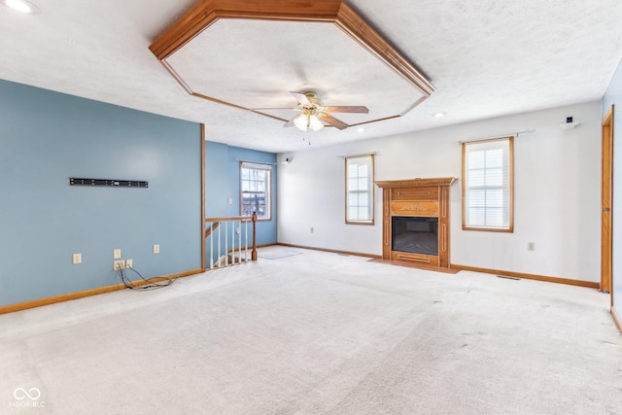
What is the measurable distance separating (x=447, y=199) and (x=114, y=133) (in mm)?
5280

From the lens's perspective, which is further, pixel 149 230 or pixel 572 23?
pixel 149 230

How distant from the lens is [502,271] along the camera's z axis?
459 centimetres

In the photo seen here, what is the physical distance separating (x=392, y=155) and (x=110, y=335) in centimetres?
517

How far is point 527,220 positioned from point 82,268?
20.4ft

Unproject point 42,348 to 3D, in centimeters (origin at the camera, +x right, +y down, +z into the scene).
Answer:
(-215, 113, 232)

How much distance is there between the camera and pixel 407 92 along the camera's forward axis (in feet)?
11.1

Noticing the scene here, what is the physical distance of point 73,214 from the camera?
3592 millimetres

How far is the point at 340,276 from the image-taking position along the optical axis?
15.0 feet

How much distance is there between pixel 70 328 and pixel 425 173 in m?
5.40

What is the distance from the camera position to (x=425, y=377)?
1.92 m

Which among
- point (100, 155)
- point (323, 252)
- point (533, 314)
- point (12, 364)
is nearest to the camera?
point (12, 364)

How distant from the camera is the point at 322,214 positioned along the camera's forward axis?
22.9ft

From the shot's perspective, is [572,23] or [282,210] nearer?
[572,23]

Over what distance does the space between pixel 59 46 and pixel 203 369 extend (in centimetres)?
288

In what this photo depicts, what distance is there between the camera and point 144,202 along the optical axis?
4.24 meters

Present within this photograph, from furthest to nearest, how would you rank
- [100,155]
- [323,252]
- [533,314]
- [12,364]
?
[323,252], [100,155], [533,314], [12,364]

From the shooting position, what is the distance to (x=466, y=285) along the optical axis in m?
4.06

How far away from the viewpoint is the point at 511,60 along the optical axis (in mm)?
2736

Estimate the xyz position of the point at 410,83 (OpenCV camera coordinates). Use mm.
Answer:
(1039, -1297, 3029)

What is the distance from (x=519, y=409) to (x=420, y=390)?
52cm

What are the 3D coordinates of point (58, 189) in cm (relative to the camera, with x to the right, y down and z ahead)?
(-302, -22, 348)

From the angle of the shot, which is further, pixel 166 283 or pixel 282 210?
pixel 282 210
